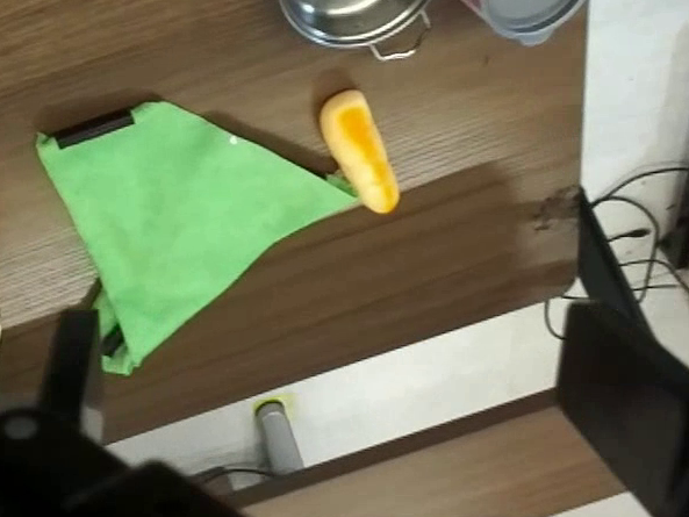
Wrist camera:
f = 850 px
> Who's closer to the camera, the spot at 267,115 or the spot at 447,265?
The spot at 267,115.
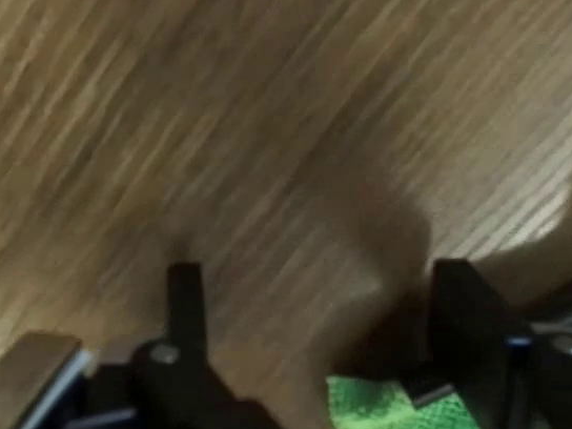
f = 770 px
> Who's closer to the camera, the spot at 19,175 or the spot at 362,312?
The spot at 19,175.
